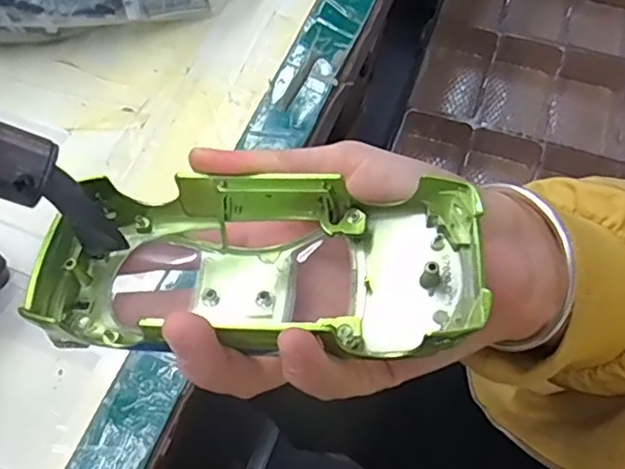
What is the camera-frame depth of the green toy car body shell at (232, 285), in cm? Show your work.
Edge pixels: (34, 265), (484, 274)
True span across the view ~ 14.4 cm
Span in the image = sqrt((484 - 34)**2 + (274 - 265)**2) = 450 px
Focal length ~ 600 px
Distance = focal length * true span / span in the image = 600 * 14.4 / 450 = 19.2 cm
